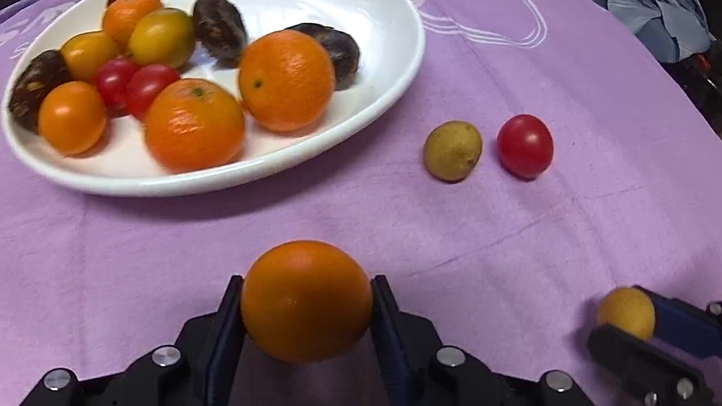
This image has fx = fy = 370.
Input: If air were blown at the small red tomato located at (149, 80) from the photo's middle outward, which way would the small red tomato located at (149, 80) be pushed, left or right?
Output: Left.
Input: If image x increased to the left instead, would the x of the orange located at (307, 298) minus the x of the small red tomato located at (149, 80) be negative or positive?
Output: Negative.
Input: If the red cherry tomato located at (525, 145) is going to bump into the orange located at (307, 298) by moving sideways, it has to move which way in the picture, right or left?
Output: Left.
Input: To move the red cherry tomato located at (525, 145) closer to the middle of the picture, which way would it have to go, left or right?
Output: Left.
Input: Suppose a fan blew on the purple cloth located at (15, 273) from the side that faces the centre of the picture. Which way would it get pushed, right or left?
Output: Left.
Input: Using top-left origin pixel coordinates, which of the small red tomato located at (149, 80) or the red cherry tomato located at (525, 145) has the minimum vertical coordinate?
Output: The small red tomato.
